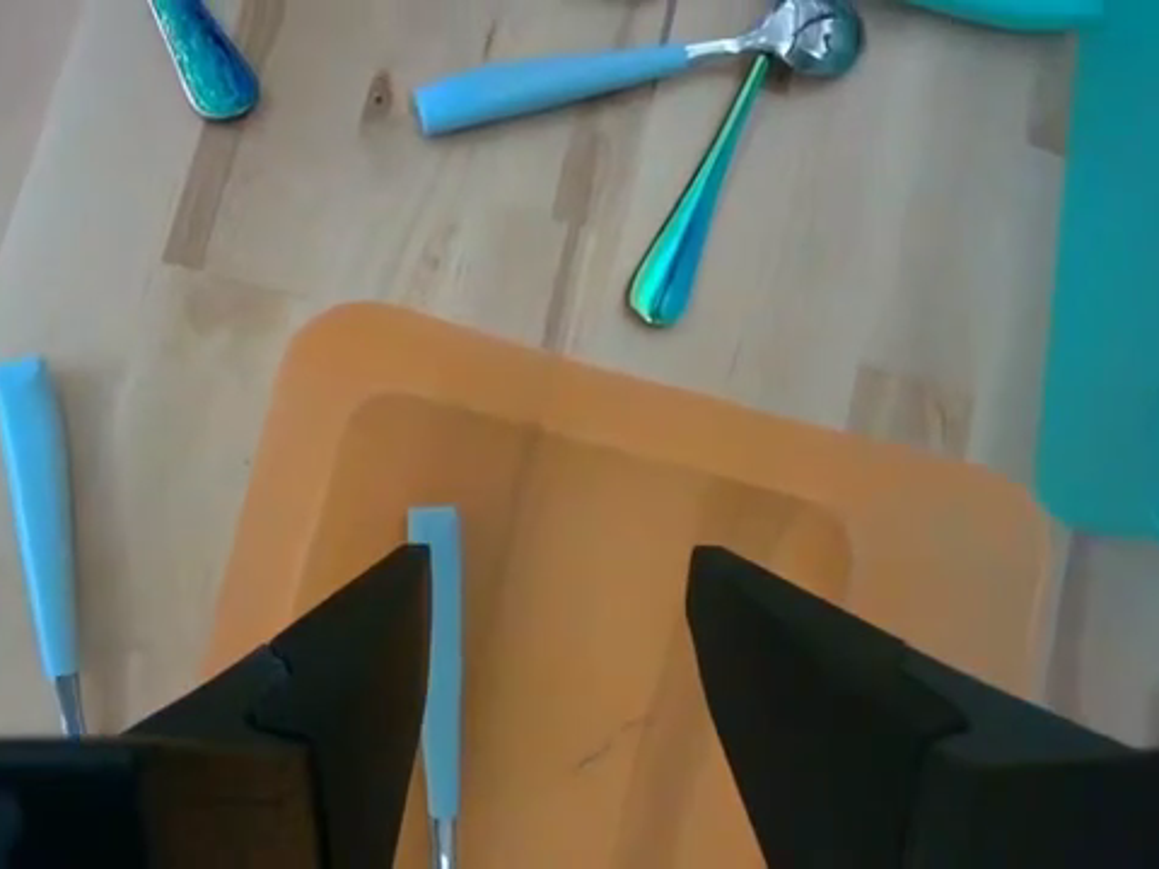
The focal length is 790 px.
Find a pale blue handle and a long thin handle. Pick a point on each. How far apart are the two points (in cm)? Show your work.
Pale blue handle: pixel (510, 88), depth ≈ 23.7 cm
Long thin handle: pixel (665, 276), depth ≈ 24.6 cm
Offset across the image ≈ 7.4 cm
Depth offset = 24.6 - 23.7 = 0.9 cm
Distance = √(offset across the image² + depth offset²) = √(7.4² + 0.9²) = 7.5 cm
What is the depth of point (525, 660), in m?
0.235
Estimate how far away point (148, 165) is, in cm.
23.2
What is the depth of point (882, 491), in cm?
25.3
